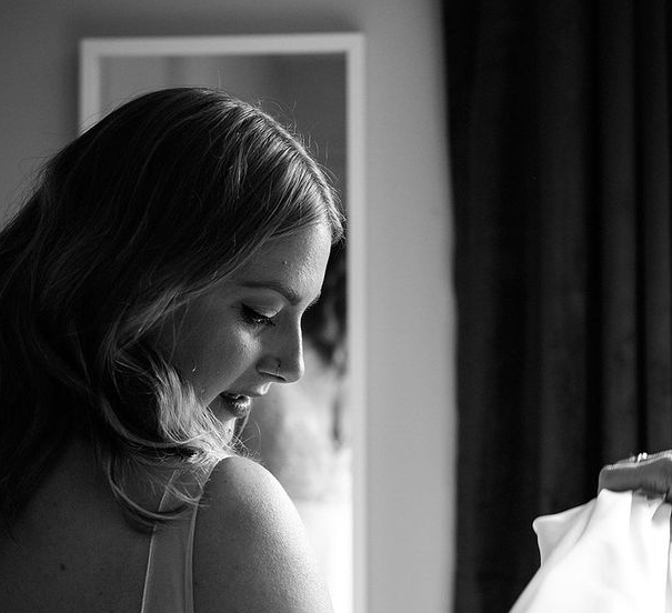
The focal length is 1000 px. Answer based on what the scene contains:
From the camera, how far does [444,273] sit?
237 centimetres

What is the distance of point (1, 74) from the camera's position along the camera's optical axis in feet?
8.21

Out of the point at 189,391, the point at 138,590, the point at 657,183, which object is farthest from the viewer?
the point at 657,183

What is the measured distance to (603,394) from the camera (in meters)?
2.17

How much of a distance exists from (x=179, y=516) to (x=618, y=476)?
0.55 meters

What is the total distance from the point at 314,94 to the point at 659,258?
861 millimetres

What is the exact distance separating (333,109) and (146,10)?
1.78 feet

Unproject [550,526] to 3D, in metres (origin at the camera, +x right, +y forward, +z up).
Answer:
(0.24, 1.12, -0.24)

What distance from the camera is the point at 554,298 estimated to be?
219 cm

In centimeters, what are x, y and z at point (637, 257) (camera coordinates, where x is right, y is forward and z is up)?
(65, 220, 11)

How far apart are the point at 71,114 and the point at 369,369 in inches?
38.3

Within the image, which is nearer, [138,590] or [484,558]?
[138,590]

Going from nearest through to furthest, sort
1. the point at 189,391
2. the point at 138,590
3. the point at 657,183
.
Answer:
1. the point at 138,590
2. the point at 189,391
3. the point at 657,183

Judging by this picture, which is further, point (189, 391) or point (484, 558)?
point (484, 558)

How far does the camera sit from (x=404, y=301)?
7.79ft

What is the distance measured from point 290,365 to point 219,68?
1447 mm

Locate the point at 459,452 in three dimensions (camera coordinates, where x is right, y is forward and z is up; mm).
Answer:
(282, 2311, -334)

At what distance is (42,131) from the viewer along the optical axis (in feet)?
8.17

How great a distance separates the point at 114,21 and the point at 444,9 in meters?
0.81

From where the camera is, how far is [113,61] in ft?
7.92

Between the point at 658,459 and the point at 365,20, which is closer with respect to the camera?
the point at 658,459

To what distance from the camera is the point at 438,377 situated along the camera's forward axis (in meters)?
2.36

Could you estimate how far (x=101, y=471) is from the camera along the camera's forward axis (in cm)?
84
